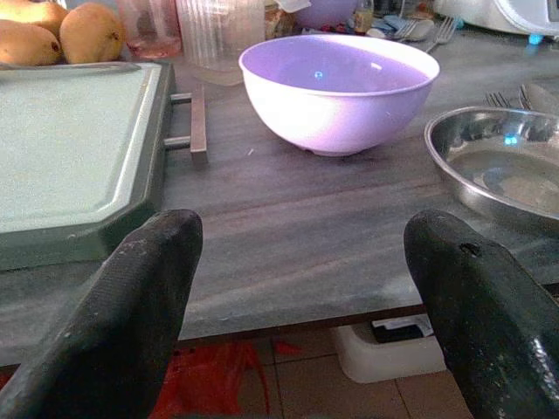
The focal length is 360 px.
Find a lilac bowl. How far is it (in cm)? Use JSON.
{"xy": [336, 95], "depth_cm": 20.7}
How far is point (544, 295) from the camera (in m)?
0.061
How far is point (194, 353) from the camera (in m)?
0.432
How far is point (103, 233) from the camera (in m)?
0.176
